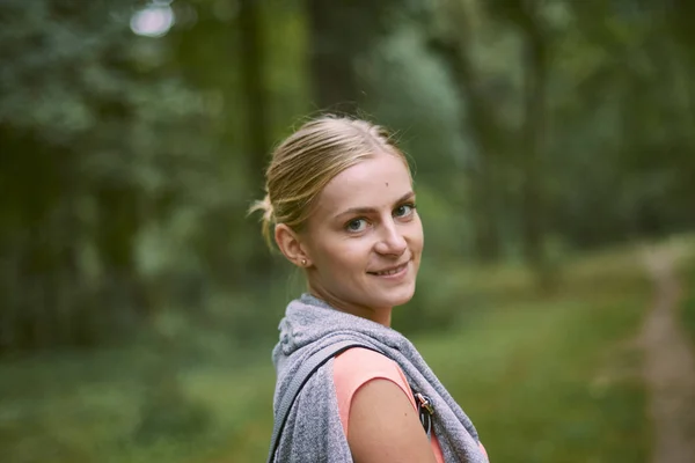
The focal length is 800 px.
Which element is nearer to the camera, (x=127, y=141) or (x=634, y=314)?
(x=127, y=141)

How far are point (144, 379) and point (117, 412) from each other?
0.42 metres

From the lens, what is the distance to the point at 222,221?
14.8m

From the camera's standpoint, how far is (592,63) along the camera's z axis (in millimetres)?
15031

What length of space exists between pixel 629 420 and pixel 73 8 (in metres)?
5.80

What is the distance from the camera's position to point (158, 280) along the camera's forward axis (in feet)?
45.4

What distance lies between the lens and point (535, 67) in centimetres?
1509

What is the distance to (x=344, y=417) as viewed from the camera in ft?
4.99

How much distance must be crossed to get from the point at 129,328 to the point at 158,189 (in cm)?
195

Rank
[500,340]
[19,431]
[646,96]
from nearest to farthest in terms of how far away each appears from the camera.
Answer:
1. [19,431]
2. [500,340]
3. [646,96]

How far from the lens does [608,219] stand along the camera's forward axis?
886 inches

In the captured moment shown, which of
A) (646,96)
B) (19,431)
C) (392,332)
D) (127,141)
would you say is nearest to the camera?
(392,332)

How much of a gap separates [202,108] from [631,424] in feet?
24.1

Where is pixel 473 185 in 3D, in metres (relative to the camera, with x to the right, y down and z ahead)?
(3.67, -1.34, 23.22)

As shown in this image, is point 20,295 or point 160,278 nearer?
point 20,295

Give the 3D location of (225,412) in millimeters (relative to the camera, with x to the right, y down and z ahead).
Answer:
(-1140, 1691, 7418)

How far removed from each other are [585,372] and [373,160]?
703cm

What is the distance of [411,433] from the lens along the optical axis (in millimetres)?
1502

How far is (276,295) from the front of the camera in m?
11.7

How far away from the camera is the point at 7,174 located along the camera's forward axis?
9258 mm

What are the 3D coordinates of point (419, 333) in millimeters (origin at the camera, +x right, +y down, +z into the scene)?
(1016, 1439, 11156)

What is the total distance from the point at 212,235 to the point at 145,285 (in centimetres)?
383

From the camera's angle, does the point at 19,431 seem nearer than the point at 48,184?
Yes
